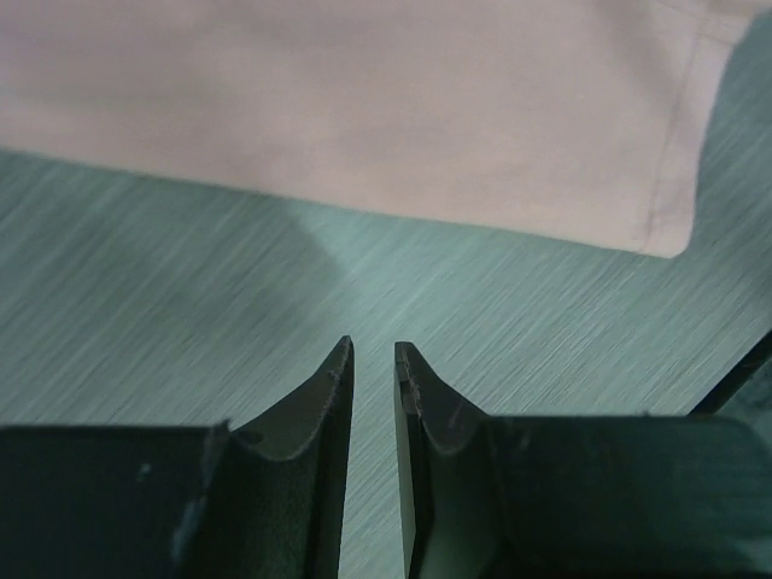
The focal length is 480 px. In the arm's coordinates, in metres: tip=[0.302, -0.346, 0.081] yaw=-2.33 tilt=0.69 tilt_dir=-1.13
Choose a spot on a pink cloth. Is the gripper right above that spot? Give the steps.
Pink cloth: at (545, 117)
Where the gripper would land: (336, 300)
Error right in the image: about 0.096 m
Error up in the image: about 0.079 m
Image right, in the arm's axes = (cos(yaw), sin(yaw)) = (cos(-2.33), sin(-2.33)) = (-0.688, -0.725)
Image up, in the arm's axes = (-sin(yaw), cos(yaw)) = (0.725, -0.688)
Move = error right * image right + error up * image up = 0.096 * (-0.688, -0.725) + 0.079 * (0.725, -0.688) = (-0.009, -0.124) m
Goal = tip + move = (0.302, -0.346) + (-0.009, -0.124) = (0.293, -0.470) m
Distance to move = sqrt((-0.009)^2 + (-0.124)^2) = 0.124 m
Lined up (within 0.02 m)? 0.124 >= 0.02, so no
